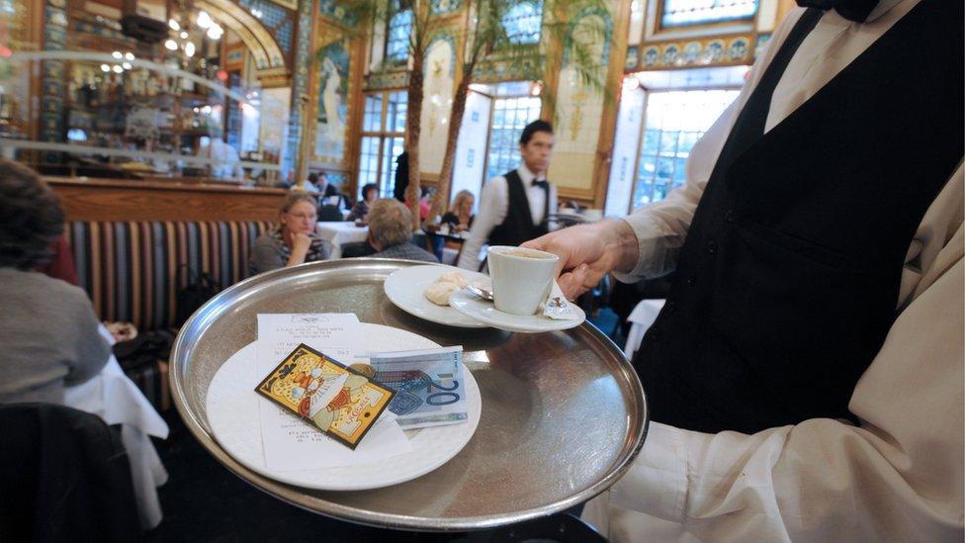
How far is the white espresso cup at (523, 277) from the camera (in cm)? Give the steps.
Opposite edges: (487, 267), (558, 267)
Real span ~ 10.7 cm
Apparent span = 558 - 487 = 71 px
Focal length ~ 490 px
Distance from the camera = focal length * real span / apparent span = 490 * 10.7 / 71 = 73.8 cm
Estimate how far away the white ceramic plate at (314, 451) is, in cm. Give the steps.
Opposite edges: (206, 417), (482, 398)
Real span ~ 29.1 cm
Apparent span = sqrt((482 - 206)**2 + (417 - 398)**2) = 277 px
Distance from the camera = focal length * real span / apparent span = 490 * 29.1 / 277 = 51.5 cm
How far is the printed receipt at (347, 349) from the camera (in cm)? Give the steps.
Opposite edges: (326, 313), (326, 470)
Real span ~ 16.7 cm
Apparent span = 470 - 313 = 157 px
Distance from the camera = focal length * real span / apparent span = 490 * 16.7 / 157 = 52.1 cm
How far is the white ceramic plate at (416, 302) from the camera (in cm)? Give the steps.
Opposite edges: (383, 281), (486, 325)
Real span ~ 21.2 cm
Apparent span = sqrt((486 - 383)**2 + (325 - 281)**2) = 112 px
Distance from the camera = focal length * real span / apparent span = 490 * 21.2 / 112 = 92.8 cm
